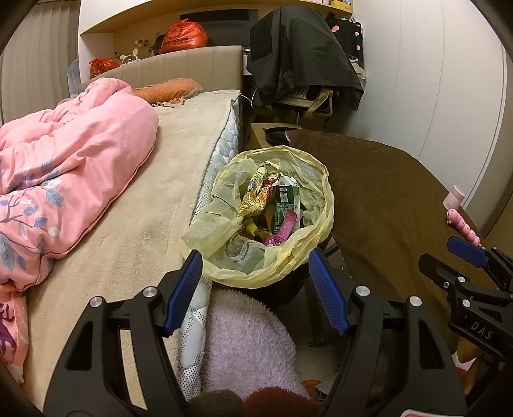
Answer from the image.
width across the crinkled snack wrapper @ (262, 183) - 40 mm.
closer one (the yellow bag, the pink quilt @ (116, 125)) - The yellow bag.
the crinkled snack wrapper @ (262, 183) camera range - 345 mm.
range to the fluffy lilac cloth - 198 mm.
